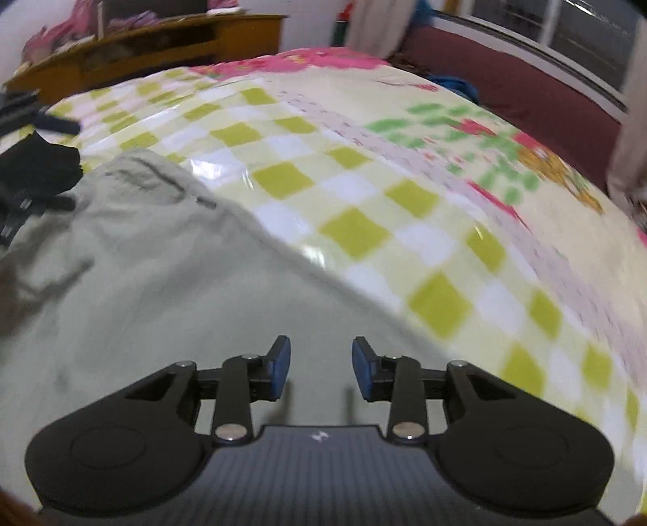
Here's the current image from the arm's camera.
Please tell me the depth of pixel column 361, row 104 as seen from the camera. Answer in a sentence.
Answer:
From the lens, pixel column 361, row 104 is about 55.2 centimetres away.
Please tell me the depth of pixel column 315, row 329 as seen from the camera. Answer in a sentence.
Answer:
From the lens, pixel column 315, row 329 is about 21.9 centimetres away.
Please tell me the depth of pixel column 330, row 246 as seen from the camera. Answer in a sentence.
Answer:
From the lens, pixel column 330, row 246 is about 27.8 centimetres away.
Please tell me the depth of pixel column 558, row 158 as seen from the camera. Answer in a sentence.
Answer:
From the lens, pixel column 558, row 158 is about 66.3 centimetres away.
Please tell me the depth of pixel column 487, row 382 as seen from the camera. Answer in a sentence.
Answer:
From the lens, pixel column 487, row 382 is about 7.4 centimetres away.
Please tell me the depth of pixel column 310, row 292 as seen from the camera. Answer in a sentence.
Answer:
From the lens, pixel column 310, row 292 is about 24.1 centimetres away.
